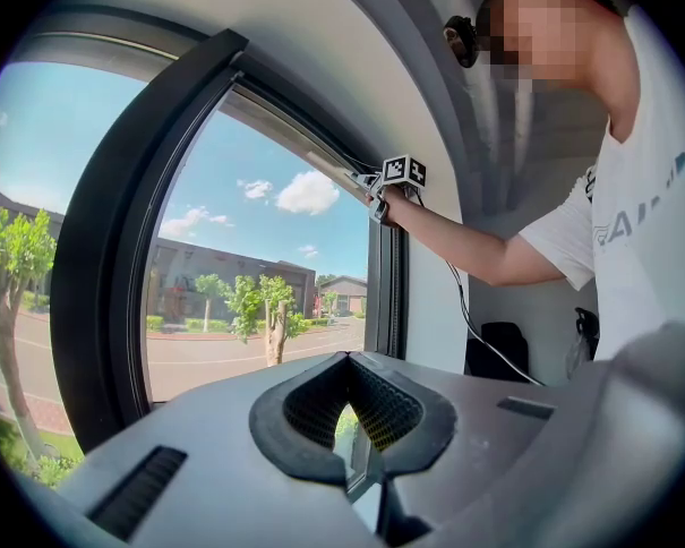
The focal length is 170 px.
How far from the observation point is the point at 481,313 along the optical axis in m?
1.28

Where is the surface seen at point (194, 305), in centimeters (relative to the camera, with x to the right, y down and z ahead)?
(-29.3, 6.4, 27.8)

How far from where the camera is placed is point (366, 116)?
0.47 metres

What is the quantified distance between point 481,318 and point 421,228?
1.51m

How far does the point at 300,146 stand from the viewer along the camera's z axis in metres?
0.46

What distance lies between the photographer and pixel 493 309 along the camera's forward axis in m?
1.22

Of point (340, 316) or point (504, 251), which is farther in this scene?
point (340, 316)

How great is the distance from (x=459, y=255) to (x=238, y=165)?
53.7 centimetres

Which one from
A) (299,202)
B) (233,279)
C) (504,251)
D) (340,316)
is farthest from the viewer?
(340,316)

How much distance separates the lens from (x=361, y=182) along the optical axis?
0.43 meters

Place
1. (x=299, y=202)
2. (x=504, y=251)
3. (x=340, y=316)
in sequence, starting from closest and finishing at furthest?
(x=504, y=251)
(x=299, y=202)
(x=340, y=316)

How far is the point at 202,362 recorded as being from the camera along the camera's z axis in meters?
0.28

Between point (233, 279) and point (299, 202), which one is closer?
point (233, 279)

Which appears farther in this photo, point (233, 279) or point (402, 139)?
point (402, 139)

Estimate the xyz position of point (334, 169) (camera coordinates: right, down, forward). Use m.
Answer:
(-0.028, -0.358, 0.529)

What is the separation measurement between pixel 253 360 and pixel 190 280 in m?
0.23

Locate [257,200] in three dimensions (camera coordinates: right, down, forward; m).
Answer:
(-0.211, -0.179, 0.380)

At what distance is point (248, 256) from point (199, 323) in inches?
7.09

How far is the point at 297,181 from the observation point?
46.7 cm

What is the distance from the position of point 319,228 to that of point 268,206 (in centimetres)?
18.0

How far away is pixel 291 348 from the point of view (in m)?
0.46

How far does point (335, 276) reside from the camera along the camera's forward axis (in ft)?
1.98

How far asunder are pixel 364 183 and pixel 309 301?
374mm
